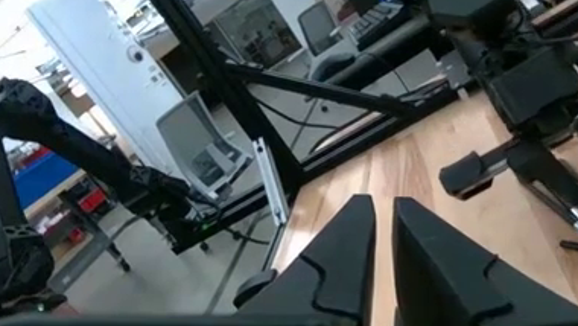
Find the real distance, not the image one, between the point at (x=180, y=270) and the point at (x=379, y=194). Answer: about 3306 mm
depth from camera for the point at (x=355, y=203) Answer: about 102 mm
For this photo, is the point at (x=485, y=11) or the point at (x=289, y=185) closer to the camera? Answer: the point at (x=485, y=11)
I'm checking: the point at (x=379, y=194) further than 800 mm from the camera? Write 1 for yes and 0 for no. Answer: 0
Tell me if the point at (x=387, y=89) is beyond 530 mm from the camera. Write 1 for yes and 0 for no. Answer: 1
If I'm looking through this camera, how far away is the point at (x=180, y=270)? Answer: about 3724 mm
